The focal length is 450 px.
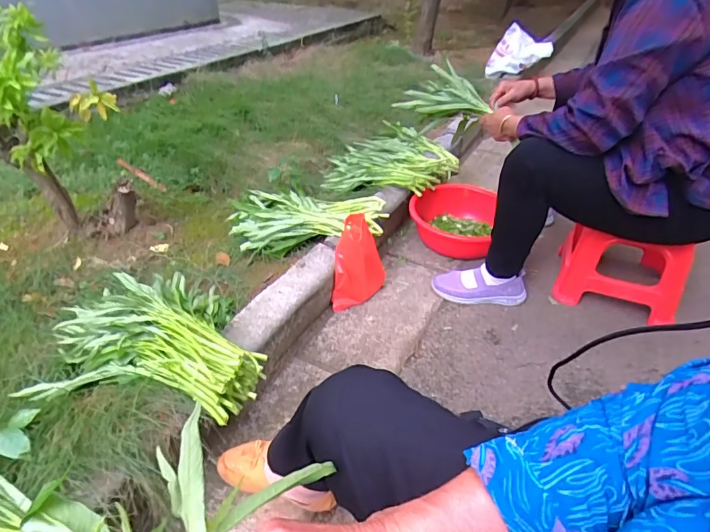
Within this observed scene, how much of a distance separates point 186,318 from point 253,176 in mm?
861

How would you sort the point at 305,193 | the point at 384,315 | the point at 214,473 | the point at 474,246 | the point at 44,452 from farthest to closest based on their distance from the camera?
the point at 305,193 → the point at 474,246 → the point at 384,315 → the point at 214,473 → the point at 44,452

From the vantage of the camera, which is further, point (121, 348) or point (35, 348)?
point (35, 348)

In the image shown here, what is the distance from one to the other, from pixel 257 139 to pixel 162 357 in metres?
1.502

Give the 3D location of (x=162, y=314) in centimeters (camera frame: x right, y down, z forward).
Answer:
(-36.9, 9.3, 87.2)

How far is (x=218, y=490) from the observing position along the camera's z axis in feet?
2.669

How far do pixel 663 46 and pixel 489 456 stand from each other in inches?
35.02

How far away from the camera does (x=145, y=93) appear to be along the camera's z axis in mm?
2478

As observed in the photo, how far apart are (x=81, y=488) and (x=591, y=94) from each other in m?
1.131

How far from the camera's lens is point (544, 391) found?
101.4 cm

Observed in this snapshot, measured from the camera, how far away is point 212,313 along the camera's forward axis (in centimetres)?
101.5

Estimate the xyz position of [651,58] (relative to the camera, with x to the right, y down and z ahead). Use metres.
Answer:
(0.553, -0.388, 0.848)

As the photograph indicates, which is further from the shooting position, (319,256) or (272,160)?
(272,160)

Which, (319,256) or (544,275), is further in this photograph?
(544,275)

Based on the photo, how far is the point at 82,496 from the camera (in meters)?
0.666

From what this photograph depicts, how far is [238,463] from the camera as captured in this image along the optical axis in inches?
32.13

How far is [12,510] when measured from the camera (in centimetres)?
64.3

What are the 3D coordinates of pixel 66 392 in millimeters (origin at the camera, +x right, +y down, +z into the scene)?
(-529, 233, 834)

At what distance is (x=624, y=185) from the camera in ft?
3.092

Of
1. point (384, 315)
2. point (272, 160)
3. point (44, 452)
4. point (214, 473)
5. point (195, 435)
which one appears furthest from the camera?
point (272, 160)

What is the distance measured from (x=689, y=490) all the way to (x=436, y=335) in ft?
3.077

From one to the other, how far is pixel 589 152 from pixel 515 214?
0.647 feet

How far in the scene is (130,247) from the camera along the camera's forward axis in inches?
53.17
